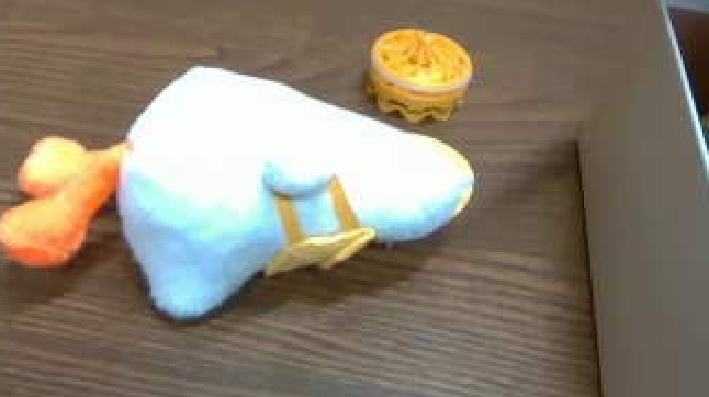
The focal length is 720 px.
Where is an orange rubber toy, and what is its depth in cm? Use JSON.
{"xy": [69, 174], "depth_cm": 25.4}
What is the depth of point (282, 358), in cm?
25.7
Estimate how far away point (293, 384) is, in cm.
25.0
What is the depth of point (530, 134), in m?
0.362
